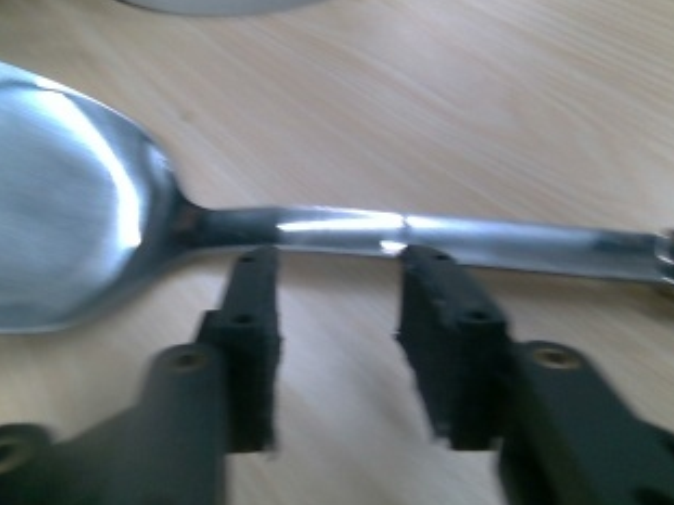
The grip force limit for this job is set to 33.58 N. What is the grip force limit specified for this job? 33.58 N
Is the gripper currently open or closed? The gripper is open.
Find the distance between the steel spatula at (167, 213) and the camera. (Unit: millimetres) Roughly 156 millimetres.
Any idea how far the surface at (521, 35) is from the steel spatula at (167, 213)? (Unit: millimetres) Roughly 173 millimetres.
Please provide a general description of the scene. A shiny metal utensil with a broad, rounded head lies across a light wood-grain surface. Two dark jaws extend into view from the bottom, and part of a grey object is visible at the top edge.
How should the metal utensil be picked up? It should be grasped firmly by its narrow handle, as the smooth metal may slip.
